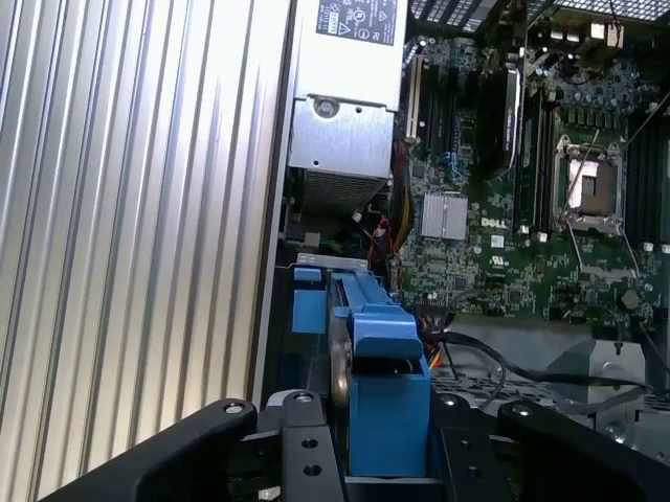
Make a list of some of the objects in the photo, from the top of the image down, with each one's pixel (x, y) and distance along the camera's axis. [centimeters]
- green computer motherboard: [530, 276]; 41.8 cm
- black cable: [634, 393]; 30.5 cm

